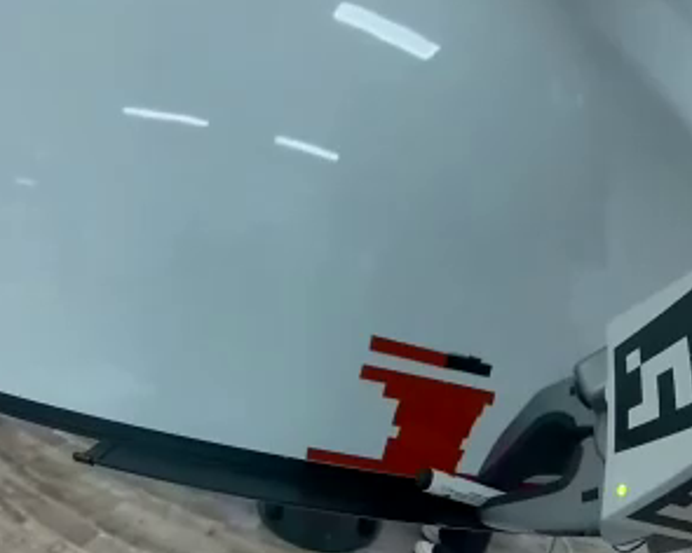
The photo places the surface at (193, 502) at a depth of 92 cm.
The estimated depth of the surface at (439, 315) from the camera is 24 cm.
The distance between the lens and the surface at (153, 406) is 22 cm.
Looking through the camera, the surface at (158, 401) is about 23 cm away.
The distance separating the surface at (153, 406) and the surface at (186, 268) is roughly 10 cm.
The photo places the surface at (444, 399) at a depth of 24 cm.
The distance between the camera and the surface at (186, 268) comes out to 23 cm.
